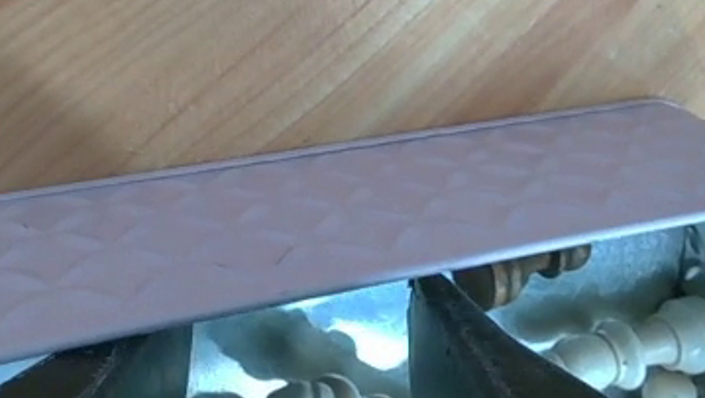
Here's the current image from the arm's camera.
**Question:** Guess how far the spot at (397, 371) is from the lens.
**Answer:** 18.2 centimetres

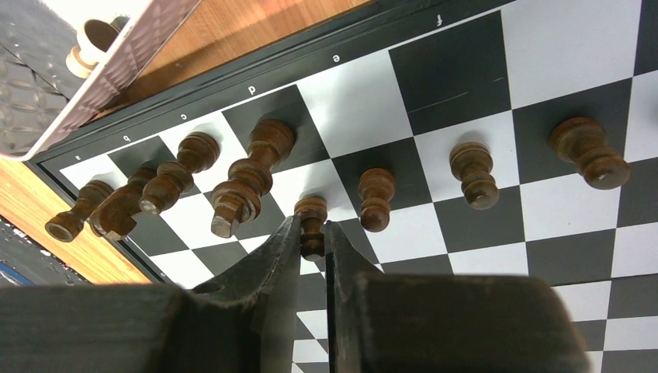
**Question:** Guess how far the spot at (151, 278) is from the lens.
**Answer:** 22.4 centimetres

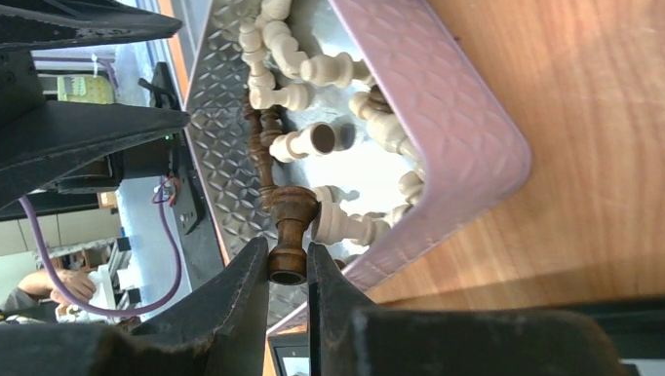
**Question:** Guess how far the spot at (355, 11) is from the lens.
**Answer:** 14.5 centimetres

